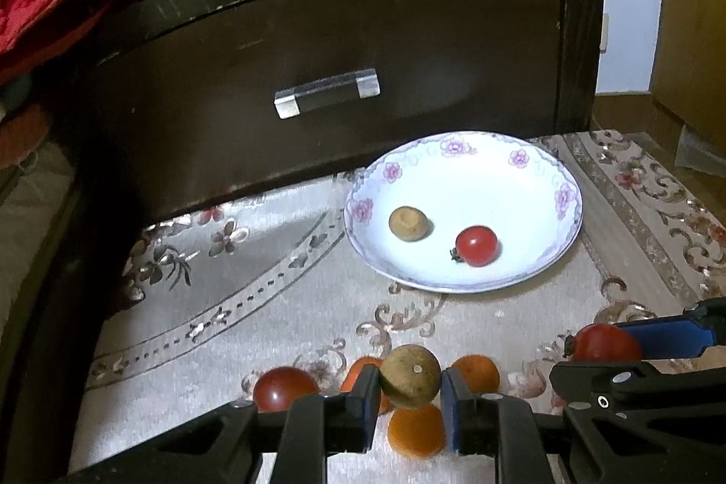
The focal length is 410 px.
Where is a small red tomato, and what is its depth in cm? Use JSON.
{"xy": [476, 248], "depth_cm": 27.1}
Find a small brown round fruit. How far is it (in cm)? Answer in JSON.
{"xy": [412, 371], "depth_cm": 14.1}
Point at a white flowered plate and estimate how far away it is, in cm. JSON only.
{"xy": [500, 182], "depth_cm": 33.5}
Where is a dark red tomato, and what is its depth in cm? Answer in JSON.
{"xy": [278, 386], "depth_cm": 20.9}
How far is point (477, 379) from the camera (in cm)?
21.4
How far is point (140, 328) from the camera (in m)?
0.291
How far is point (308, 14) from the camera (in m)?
0.264
